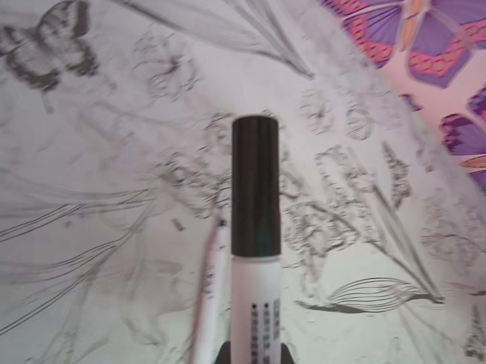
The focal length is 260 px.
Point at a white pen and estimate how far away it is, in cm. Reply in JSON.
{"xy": [256, 335], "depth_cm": 6.4}
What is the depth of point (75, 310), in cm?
15.2
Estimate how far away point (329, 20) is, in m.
0.372
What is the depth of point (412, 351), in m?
0.309
